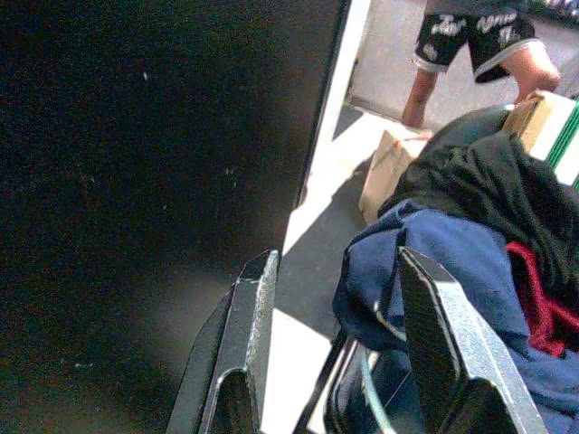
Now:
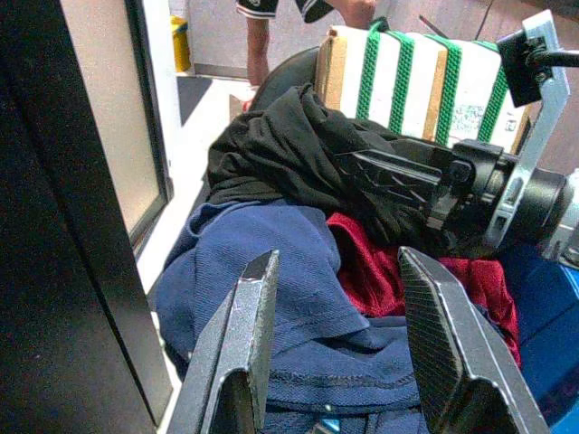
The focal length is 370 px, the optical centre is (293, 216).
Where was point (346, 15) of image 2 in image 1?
[525, 84]
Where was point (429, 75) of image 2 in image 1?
out of view
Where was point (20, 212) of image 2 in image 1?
[263, 168]
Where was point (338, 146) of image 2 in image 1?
[538, 187]
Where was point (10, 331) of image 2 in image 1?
[226, 250]
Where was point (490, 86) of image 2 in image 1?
out of view
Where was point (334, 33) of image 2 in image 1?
[540, 97]
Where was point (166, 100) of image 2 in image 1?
[329, 121]
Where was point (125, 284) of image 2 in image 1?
hidden
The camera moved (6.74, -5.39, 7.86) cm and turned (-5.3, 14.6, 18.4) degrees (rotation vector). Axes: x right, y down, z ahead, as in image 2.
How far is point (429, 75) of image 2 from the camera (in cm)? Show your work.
In image 1: out of view, so can't triangulate
Estimated depth ≈ 39.4 cm
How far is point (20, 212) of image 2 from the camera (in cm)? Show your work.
In image 1: (263, 168)
Lens distortion: small
With the camera's turn undone = (263, 168) rotated by (5.3, -14.6, -18.4) degrees = (143, 158)
Shift in x = 143 - 20 = 123 px
Pixels from centre = 143 - 293 = -150 px
Depth = (focal length × move right - pixels from centre × move ahead) / shift = (370 × 6.74 - (-150) × 7.86) / 123 = (2493.8 - (-1179)) / 123 = 3672.8 / 123 = 29.9 cm
